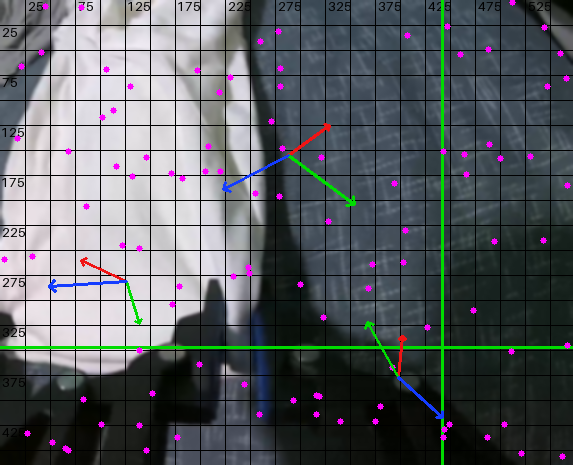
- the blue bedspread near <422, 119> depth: 12.6 cm
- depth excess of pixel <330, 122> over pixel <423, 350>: 4.2 cm
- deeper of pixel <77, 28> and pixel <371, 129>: pixel <77, 28>
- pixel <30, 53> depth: 35.5 cm
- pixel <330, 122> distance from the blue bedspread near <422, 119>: 4.2 cm
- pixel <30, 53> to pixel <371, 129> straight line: 56.3 cm
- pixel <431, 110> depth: 12.6 cm
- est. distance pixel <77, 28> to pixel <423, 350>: 33.5 cm
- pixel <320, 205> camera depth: 13.0 cm
